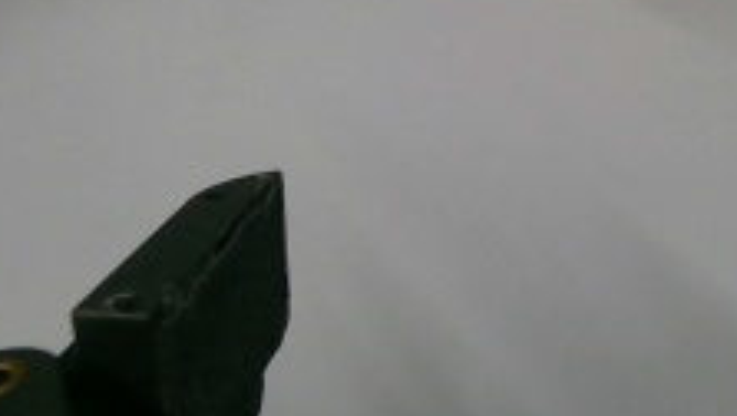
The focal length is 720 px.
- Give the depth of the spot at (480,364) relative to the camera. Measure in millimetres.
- Close to 165 mm.
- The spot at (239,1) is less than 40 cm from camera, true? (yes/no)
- Yes.
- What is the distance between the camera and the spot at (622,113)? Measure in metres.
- 0.21 m or so.
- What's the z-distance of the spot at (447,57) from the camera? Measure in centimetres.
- That's 23 cm.
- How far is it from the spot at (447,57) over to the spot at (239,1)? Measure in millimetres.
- Best guess: 79 mm.
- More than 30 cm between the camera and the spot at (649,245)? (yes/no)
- No.
